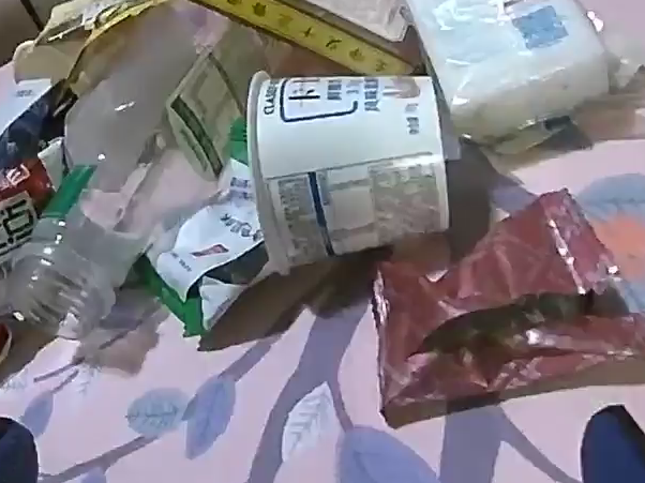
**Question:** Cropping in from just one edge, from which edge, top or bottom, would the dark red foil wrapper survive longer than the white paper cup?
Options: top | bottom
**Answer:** top

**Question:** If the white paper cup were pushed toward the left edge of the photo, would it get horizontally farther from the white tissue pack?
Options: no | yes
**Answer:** yes

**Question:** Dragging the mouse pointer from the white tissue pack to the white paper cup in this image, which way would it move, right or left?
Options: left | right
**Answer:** left

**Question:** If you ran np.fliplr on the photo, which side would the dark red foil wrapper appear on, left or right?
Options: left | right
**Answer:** left

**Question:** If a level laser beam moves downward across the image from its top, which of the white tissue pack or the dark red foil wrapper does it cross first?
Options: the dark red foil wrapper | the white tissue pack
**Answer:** the white tissue pack

